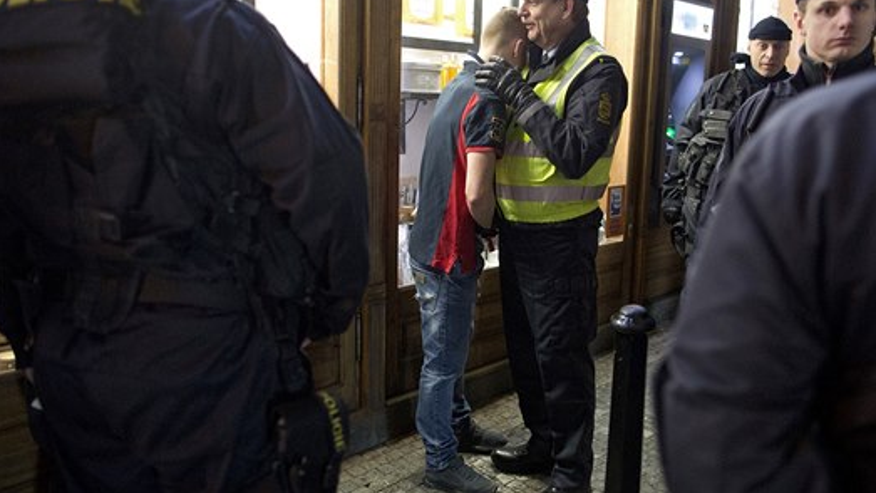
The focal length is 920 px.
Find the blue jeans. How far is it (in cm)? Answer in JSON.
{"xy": [443, 358], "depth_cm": 285.6}
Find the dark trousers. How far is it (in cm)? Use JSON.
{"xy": [555, 337], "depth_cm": 275.8}
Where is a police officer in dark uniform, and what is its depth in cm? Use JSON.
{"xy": [821, 52], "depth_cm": 250.0}
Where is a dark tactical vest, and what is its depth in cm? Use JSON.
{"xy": [111, 145], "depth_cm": 169.0}
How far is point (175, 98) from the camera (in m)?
1.742
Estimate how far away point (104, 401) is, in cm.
172.0
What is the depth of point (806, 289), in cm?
130.5
